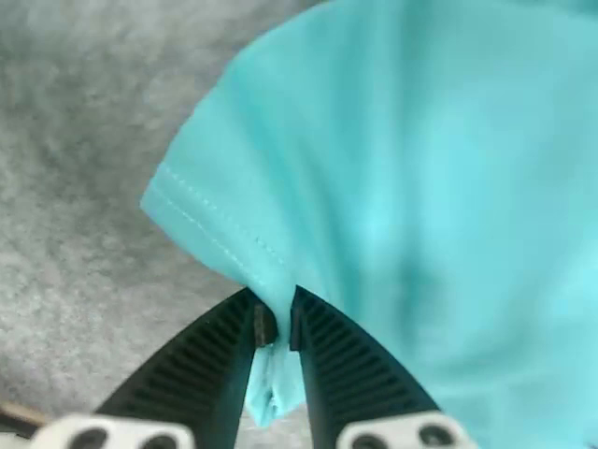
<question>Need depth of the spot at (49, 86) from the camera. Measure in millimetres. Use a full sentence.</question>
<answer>From the viewpoint of this photo, the spot at (49, 86) is 128 mm away.</answer>
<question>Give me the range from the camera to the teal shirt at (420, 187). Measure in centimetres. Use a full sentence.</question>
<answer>Seen from the camera, the teal shirt at (420, 187) lies at a depth of 12.9 cm.</answer>
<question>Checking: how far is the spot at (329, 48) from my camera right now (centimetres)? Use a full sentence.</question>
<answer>The camera sees the spot at (329, 48) at a depth of 11.2 cm.</answer>
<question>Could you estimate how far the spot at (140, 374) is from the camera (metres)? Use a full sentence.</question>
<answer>The spot at (140, 374) sits 0.088 m from the camera.</answer>
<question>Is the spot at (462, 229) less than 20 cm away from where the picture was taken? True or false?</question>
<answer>true</answer>
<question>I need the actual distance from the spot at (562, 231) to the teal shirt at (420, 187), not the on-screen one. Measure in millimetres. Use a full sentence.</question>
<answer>The direct distance between the spot at (562, 231) and the teal shirt at (420, 187) works out to 48 mm.</answer>
